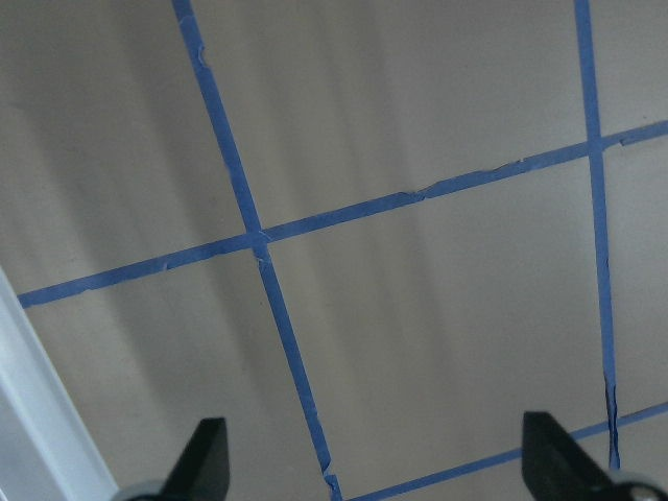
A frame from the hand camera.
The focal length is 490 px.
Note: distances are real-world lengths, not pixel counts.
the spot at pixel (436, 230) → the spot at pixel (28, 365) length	292 millimeters
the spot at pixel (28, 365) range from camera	326 millimeters
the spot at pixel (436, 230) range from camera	335 millimeters
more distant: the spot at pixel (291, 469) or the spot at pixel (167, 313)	the spot at pixel (291, 469)
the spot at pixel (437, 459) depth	397 millimeters
